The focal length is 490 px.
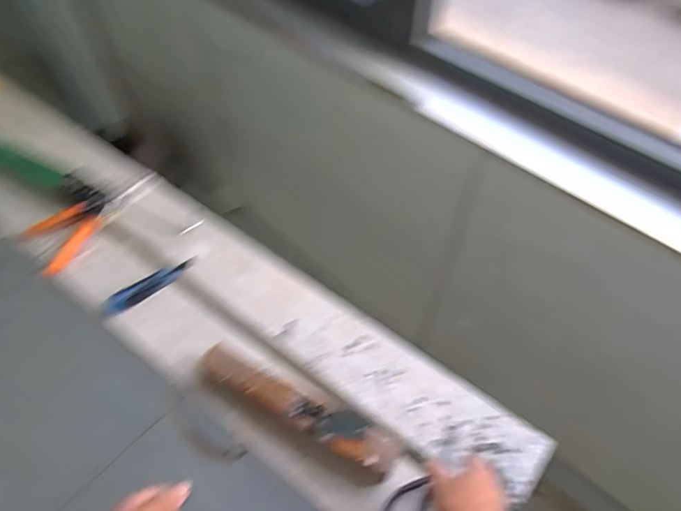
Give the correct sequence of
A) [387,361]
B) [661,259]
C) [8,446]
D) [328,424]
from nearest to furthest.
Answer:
[328,424], [387,361], [8,446], [661,259]

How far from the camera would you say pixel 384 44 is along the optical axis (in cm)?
160.6

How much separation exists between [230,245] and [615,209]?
1.42m

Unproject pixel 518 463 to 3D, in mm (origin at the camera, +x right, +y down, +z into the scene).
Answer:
(242, 284, 676)

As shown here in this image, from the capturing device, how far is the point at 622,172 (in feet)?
5.43

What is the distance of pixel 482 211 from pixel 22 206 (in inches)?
61.37

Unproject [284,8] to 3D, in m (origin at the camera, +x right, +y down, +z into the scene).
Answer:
(-0.167, -0.728, 1.446)

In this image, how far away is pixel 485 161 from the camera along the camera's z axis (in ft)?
6.15

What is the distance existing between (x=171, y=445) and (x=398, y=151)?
1.27 metres

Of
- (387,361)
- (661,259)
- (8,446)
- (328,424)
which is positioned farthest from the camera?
(661,259)

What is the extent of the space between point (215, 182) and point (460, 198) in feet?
3.12

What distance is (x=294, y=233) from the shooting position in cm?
198.7

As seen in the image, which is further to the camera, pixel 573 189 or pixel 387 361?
pixel 573 189

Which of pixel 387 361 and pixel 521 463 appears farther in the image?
pixel 387 361

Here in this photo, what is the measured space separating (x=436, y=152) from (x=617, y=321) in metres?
0.89

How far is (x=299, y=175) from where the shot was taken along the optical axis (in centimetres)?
189.0

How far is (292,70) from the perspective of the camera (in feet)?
5.36

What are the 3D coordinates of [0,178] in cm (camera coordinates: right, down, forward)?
(-78.7, -17.8, 111.7)

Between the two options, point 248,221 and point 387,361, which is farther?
point 248,221

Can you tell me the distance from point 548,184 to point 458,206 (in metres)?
0.34

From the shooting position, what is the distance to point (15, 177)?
1.11m

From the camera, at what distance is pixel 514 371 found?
6.345ft

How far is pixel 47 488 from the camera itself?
1.49 metres
